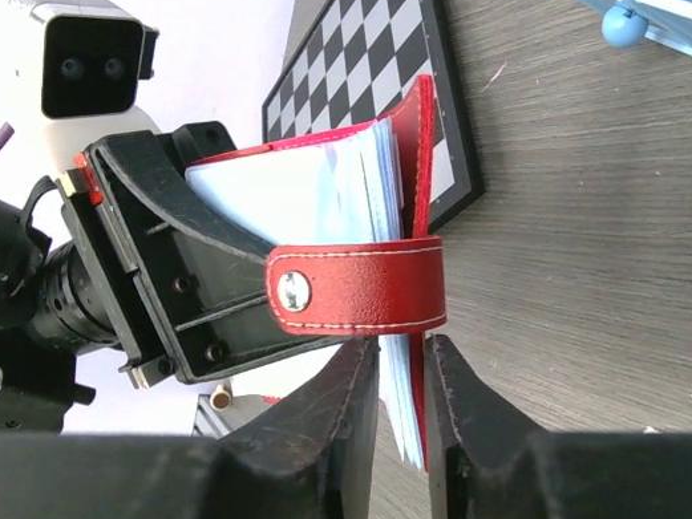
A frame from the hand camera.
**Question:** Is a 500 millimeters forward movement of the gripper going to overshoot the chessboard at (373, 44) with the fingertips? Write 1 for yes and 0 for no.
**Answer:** 1

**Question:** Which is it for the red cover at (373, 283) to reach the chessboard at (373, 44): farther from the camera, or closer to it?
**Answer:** farther

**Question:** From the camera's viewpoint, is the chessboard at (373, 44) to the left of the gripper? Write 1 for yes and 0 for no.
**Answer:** 1

